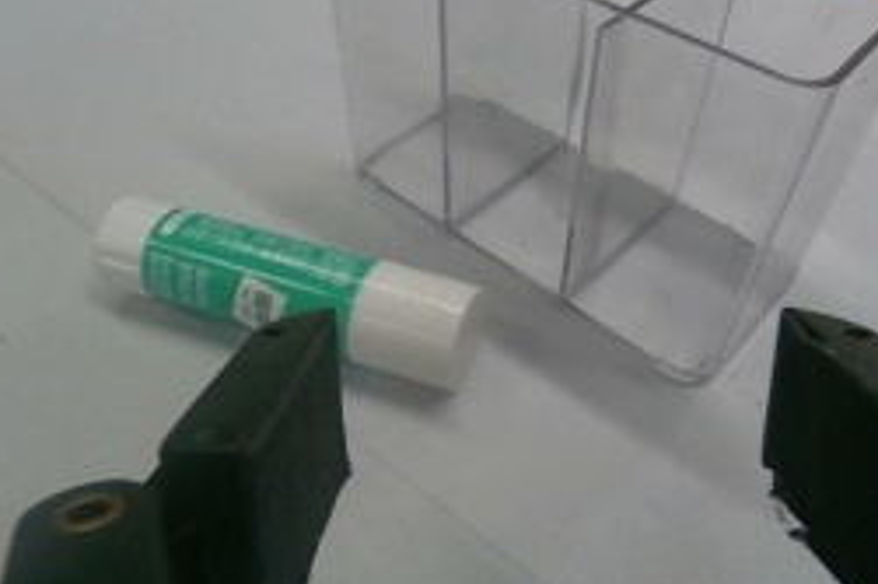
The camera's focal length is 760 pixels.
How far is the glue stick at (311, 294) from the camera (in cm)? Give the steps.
Physical size ≈ 9.7 cm
Opposite edges: (98, 234), (474, 341)
Size in pixels = √((474 - 98)² + (341 - 234)²) = 391 px
Distance from the camera = focal length × physical size / size in pixels = 760 × 9.7 / 391 = 18.9 cm
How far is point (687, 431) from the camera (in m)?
0.18
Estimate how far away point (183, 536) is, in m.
0.07
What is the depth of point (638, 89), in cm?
14.8
